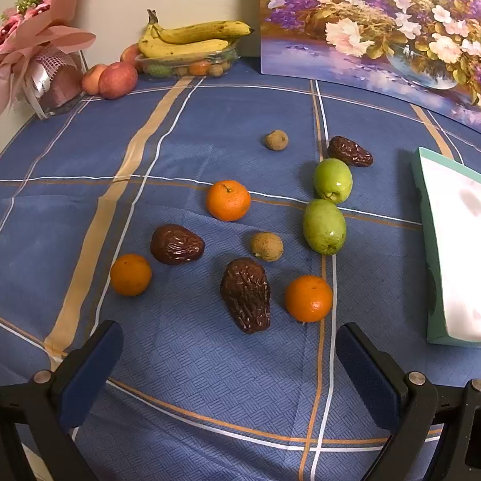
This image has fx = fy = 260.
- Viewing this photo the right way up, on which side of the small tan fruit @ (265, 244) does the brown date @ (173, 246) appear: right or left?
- Left.
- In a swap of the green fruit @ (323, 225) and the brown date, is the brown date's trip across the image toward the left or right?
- Right.
